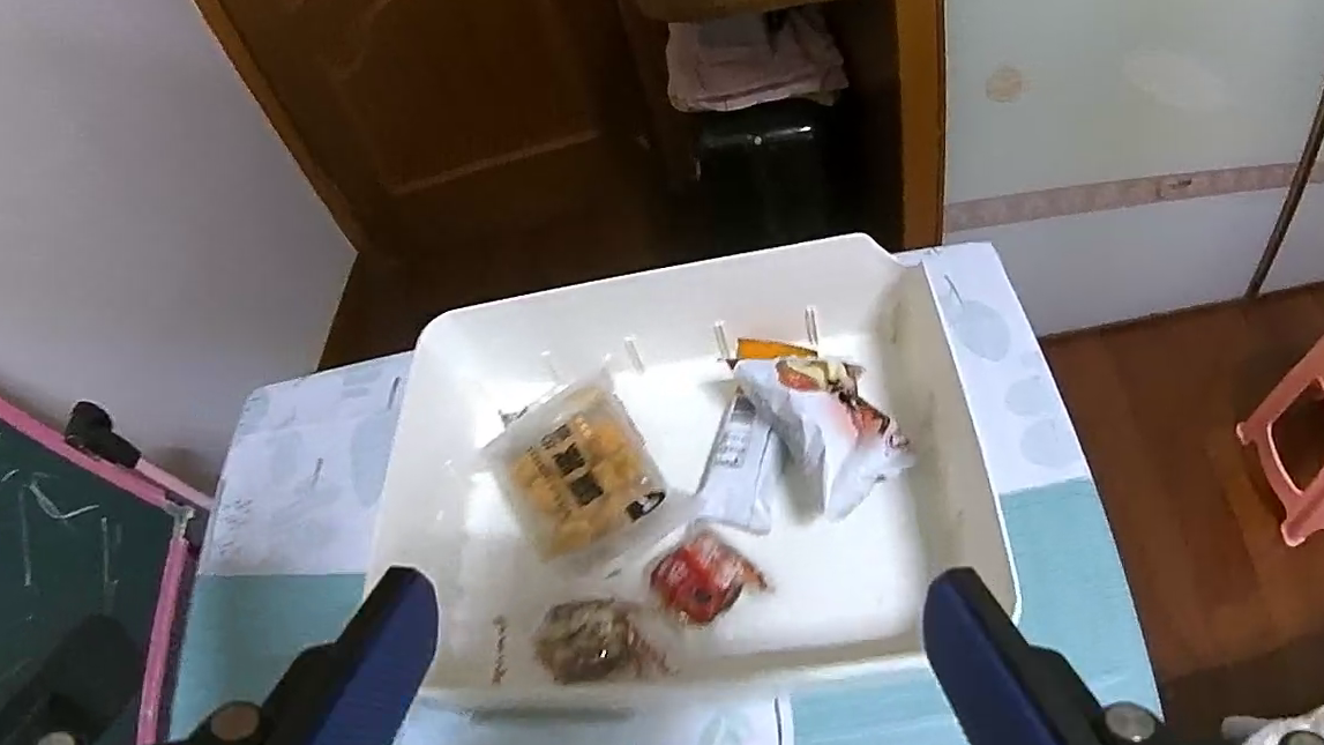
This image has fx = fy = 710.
Which horizontal direction does the brown snack @ (592, 641) take toward the white-and-red bun packet @ (829, 437) in this image, right or left?
right
Compared to the white tray @ (967, 466), is the small red snack @ (702, 575) more to the left or to the right in this photo?
left
To drag the brown snack @ (592, 641) across to the white-and-red bun packet @ (829, 437), does it go up or down in the image?
up
Considering only the vertical axis of the image, is the brown snack @ (592, 641) down or up from the white tray @ (967, 466)?
down
I'm curious, is the small red snack @ (702, 575) narrower than 3in? Yes or no?
Yes.
can you tell me if the small red snack @ (702, 575) is down or up from the white-and-red bun packet @ (829, 437) in the picture?
down
